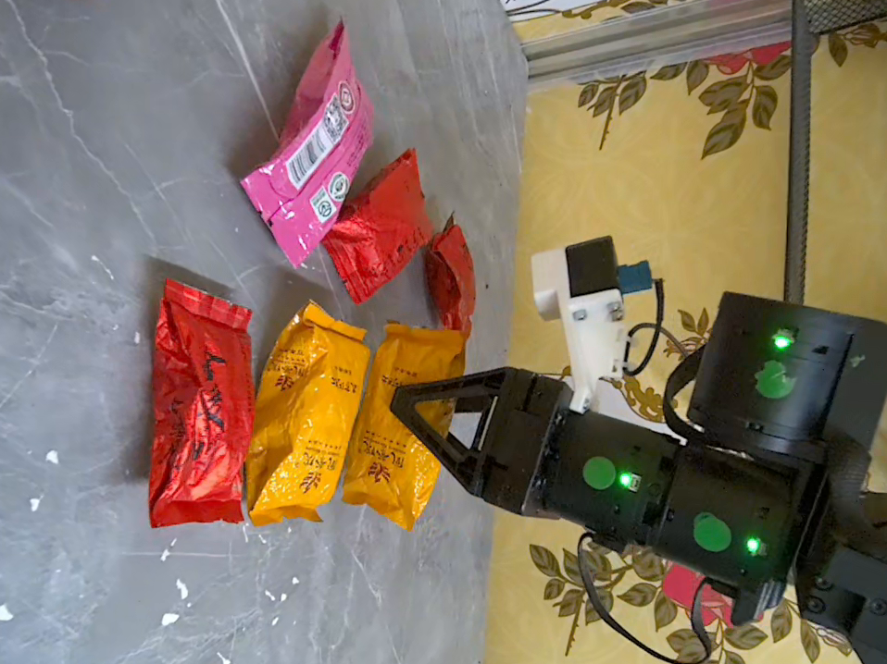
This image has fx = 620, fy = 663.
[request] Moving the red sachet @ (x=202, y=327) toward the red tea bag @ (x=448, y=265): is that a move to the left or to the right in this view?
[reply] Right
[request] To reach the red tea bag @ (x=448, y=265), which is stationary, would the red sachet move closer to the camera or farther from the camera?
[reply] Farther
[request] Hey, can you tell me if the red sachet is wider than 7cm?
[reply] No
